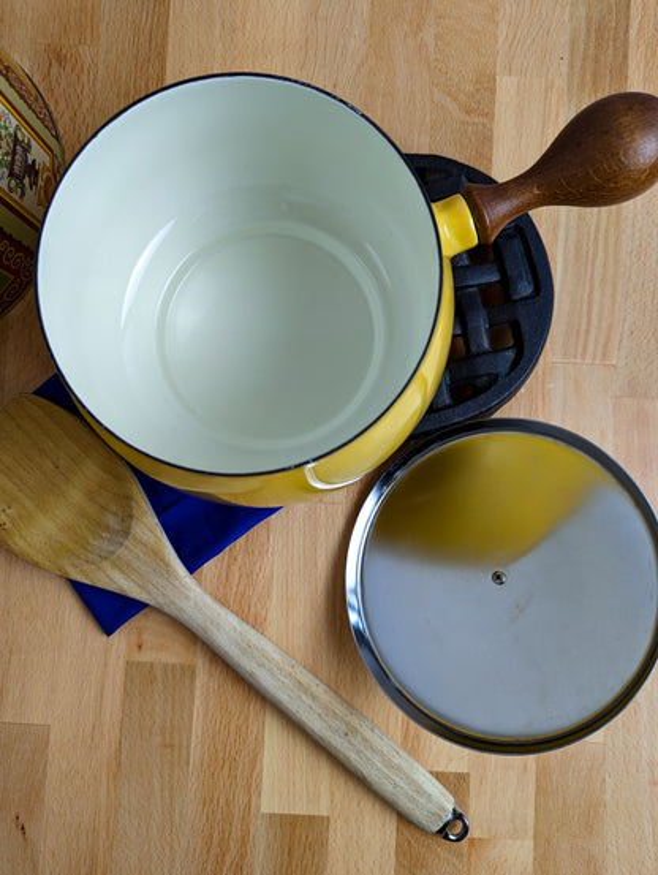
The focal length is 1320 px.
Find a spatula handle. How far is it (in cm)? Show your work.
Position in the image: (320, 714)
Edge pixels: (168, 587), (465, 834)
Apparent size = sqrt((465 - 168)^2 + (834 - 587)^2) = 386 px
Actual size ≈ 21.4 cm
Depth = focal length * actual size / apparent size = 1320 * 21.4 / 386 = 73.2 cm
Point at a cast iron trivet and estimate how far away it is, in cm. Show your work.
Position in the image: (489, 307)
Edge pixels: (480, 171), (489, 412)
Apparent size = sqrt((489 - 480)^2 + (412 - 171)^2) = 241 px
Actual size ≈ 13.2 cm
Depth = focal length * actual size / apparent size = 1320 * 13.2 / 241 = 72.3 cm
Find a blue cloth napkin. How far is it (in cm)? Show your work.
Position in the image: (177, 524)
Edge pixels: (38, 388), (200, 565)
Apparent size = sqrt((200 - 38)^2 + (565 - 388)^2) = 240 px
Actual size ≈ 13.6 cm
Depth = focal length * actual size / apparent size = 1320 * 13.6 / 240 = 74.8 cm
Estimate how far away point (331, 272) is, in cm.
75.1
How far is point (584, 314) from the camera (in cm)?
76.3
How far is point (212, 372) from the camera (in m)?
0.744
